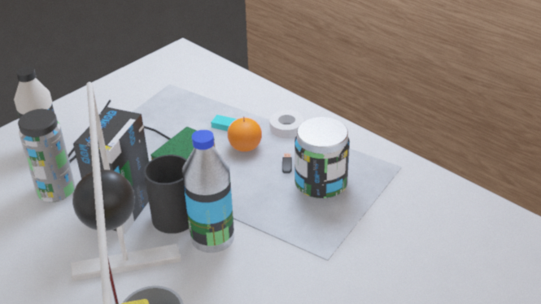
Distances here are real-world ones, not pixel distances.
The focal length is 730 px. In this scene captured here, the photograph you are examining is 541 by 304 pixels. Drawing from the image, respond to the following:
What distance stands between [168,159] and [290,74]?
679 millimetres

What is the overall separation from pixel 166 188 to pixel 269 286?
207mm

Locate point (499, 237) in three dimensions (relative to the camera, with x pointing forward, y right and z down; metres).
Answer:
(1.103, 0.342, 0.128)

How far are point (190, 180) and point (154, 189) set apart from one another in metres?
0.089

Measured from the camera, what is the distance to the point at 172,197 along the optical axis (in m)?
1.077

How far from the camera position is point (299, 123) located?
130.6cm

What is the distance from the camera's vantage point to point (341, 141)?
1.116m

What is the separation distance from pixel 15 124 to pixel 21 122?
0.273 m

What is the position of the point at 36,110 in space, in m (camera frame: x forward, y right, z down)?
(1.130, -0.369, -0.065)

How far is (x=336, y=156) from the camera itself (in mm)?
1119

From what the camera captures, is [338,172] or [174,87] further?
[174,87]

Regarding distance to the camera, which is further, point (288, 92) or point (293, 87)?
point (293, 87)

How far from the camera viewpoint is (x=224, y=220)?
1058mm

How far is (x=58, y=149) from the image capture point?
1128 millimetres

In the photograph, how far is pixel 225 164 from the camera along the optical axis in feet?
3.357

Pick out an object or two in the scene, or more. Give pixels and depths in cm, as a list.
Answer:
- jar [46,154]: 111.9 cm
- plug [286,163]: 123.3 cm
- mug [167,195]: 107.2 cm

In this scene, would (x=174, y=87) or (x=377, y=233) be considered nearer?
(x=377, y=233)

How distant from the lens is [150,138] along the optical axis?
4.302 ft
